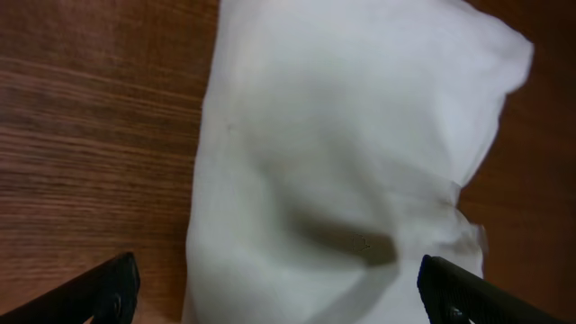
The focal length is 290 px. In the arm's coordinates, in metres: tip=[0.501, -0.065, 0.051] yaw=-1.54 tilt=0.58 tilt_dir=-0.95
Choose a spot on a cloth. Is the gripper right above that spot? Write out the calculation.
Cloth: at (361, 85)
Spot straight below the gripper: (231, 219)
Gap right in the image ≈ 0.077 m
Gap up in the image ≈ 0.069 m
Image right, in the arm's axes = (cos(yaw), sin(yaw)) = (cos(-1.54), sin(-1.54)) = (0.031, -1.000)
Image up, in the arm's axes = (-sin(yaw), cos(yaw)) = (1.000, 0.031)
Move = gap right × image right + gap up × image up = 0.077 × (0.031, -1.000) + 0.069 × (1.000, 0.031) = (0.071, -0.075) m
Goal = tip + move = (0.501, -0.065) + (0.071, -0.075) = (0.572, -0.140) m
Distance to move = √(0.071² + (-0.075)²) = 0.103 m
Lined up (within 0.02 m)? 0.103 ≥ 0.02, so no
